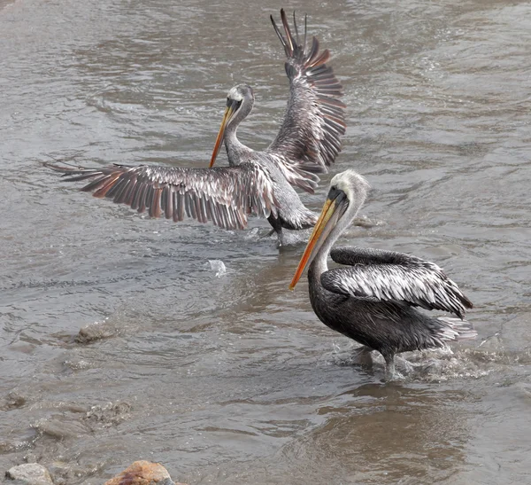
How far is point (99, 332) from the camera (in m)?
10.492
